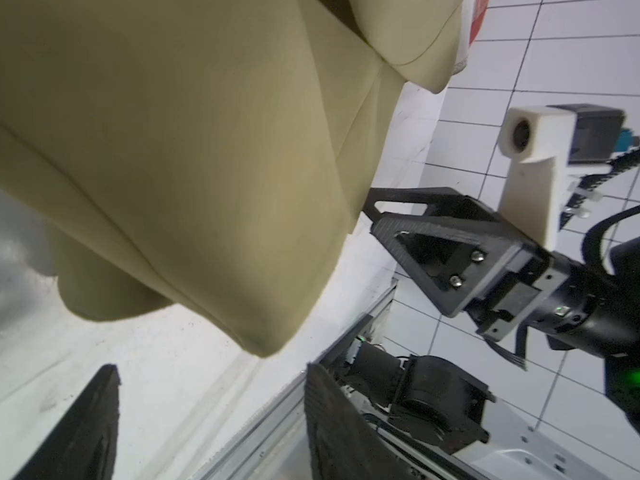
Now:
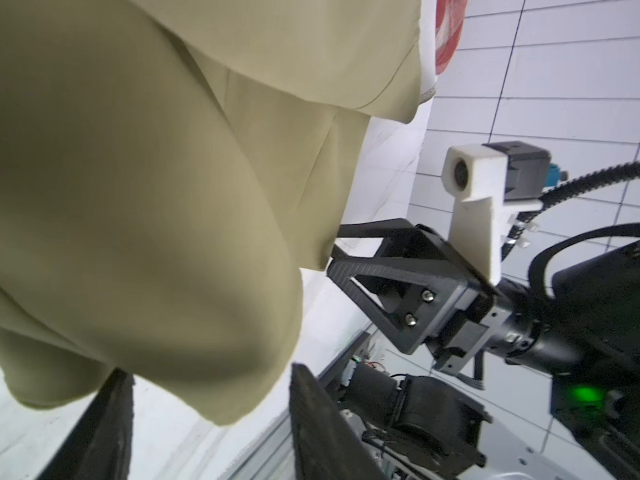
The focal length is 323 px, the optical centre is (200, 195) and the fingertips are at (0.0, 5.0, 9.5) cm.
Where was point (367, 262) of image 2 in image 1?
[415, 220]
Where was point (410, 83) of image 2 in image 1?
[448, 49]
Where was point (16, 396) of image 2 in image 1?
[69, 305]
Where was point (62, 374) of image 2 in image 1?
[112, 290]
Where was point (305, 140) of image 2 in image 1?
[347, 92]
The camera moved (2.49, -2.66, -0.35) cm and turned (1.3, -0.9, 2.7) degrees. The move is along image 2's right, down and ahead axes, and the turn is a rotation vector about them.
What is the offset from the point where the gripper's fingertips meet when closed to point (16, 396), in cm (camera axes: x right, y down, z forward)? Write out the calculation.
In image 1: (69, 305)
Lens distortion: small, but non-square pixels can throw off triangulation
Estimated depth ≈ 10.5 cm
Right of the camera ≈ -6.0 cm
Down from the camera ≈ 6.1 cm
Offset = (right, down, depth) − fingertips = (-6.0, 6.1, 10.5) − (0.0, 5.0, 9.5) = (-6.0, 1.1, 1.0) cm
If I closed now, would that point be between the fingertips? no
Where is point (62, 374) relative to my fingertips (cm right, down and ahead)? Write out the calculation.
In image 1: (112, 290)
Lens distortion: small
Without the rotation = (112, 290) rotated by (-1.3, 0.9, -2.7) degrees = (122, 302)
Parallax in y = 302 − 374 = -72 px
Pixels from centre = 302 − 195 = 107 px
Depth = (focal length × move down − pixels from centre × move ahead) ÷ parallax = (323 × (-2.66) − 107 × (-0.35)) ÷ (-72) = (-859.18 − (-37.45)) ÷ (-72) = -821.73 ÷ (-72) = 11.4 cm
Right of the camera ≈ -4.9 cm
Down from the camera ≈ 5.9 cm
Offset = (right, down, depth) − fingertips = (-4.9, 5.9, 11.4) − (0.0, 5.0, 9.5) = (-4.9, 0.9, 1.9) cm
If I closed now, would that point be between the fingertips? maybe
